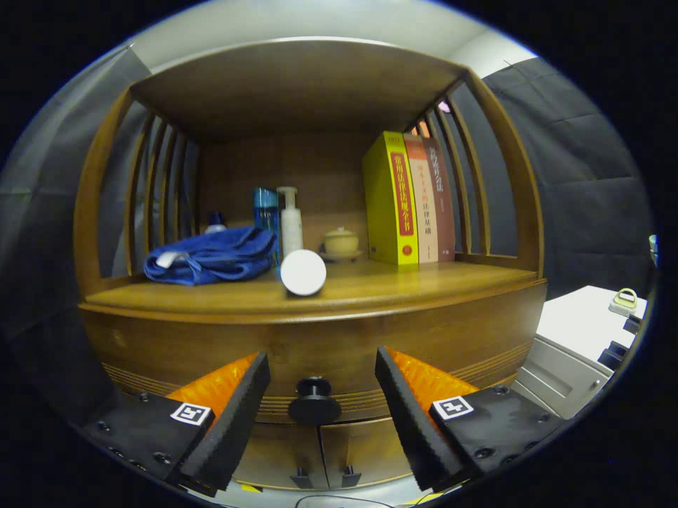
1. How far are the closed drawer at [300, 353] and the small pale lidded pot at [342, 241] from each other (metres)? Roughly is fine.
About 0.32 m.
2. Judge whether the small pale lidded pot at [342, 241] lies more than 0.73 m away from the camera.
No.
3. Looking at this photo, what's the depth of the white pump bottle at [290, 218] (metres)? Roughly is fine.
About 0.48 m.
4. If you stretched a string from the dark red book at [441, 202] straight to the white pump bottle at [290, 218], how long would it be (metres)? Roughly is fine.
About 0.32 m.
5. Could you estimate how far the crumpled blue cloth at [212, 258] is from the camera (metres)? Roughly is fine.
About 0.27 m.
